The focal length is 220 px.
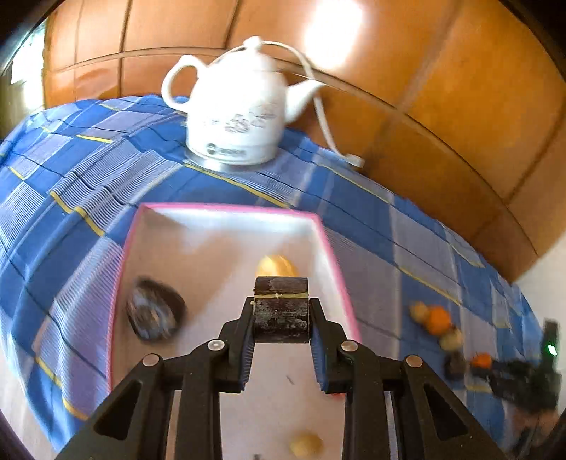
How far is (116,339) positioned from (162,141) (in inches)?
12.52

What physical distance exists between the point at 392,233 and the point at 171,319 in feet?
1.097

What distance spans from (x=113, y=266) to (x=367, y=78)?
0.484 metres

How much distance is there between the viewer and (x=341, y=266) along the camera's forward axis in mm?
247

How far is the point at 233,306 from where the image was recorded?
0.179m

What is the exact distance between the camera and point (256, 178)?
0.299 metres

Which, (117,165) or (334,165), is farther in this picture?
(334,165)

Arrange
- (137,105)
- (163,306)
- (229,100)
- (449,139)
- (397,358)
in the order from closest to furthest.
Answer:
(163,306) → (397,358) → (229,100) → (449,139) → (137,105)

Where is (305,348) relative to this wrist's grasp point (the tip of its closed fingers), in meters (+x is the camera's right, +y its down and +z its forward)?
(0.022, 0.053, 0.043)

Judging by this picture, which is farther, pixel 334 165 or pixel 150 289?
pixel 334 165

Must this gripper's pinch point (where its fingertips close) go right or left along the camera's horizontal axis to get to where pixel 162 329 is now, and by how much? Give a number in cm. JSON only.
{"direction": "left", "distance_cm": 8.3}

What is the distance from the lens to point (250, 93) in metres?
0.219

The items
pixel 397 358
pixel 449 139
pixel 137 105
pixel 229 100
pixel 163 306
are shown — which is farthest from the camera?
pixel 137 105

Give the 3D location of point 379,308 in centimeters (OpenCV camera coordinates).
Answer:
(11.5, 7.2, 22.8)

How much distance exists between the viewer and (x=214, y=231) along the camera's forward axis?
0.720 feet

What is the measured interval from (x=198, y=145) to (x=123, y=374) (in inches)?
11.37

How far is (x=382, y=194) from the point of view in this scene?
0.399 meters

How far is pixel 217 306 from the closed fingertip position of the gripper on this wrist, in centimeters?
7.1

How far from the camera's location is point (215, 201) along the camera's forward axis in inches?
9.87

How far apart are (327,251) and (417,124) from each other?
360mm

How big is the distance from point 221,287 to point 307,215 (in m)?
0.118

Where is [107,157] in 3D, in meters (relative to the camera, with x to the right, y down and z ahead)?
(-0.264, -0.136, 0.231)

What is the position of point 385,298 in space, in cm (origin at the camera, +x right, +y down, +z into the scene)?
(12.9, 6.4, 24.0)

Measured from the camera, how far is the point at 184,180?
25.9 centimetres

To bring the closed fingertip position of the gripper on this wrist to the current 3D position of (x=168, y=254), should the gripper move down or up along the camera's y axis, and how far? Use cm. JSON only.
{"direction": "up", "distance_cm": 2.7}

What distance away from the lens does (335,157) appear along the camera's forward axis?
429mm
